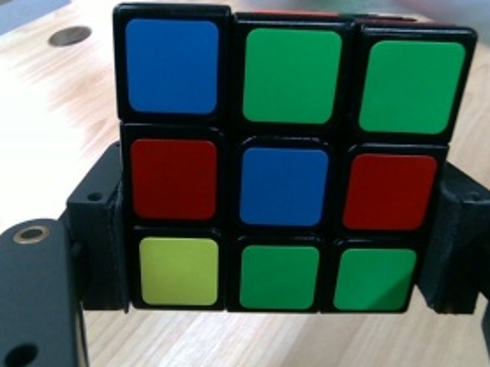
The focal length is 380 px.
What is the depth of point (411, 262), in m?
0.081
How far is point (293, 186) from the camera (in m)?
0.076
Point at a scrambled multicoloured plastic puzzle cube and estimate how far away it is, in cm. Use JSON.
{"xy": [288, 110], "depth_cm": 7.2}
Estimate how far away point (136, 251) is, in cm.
8.0
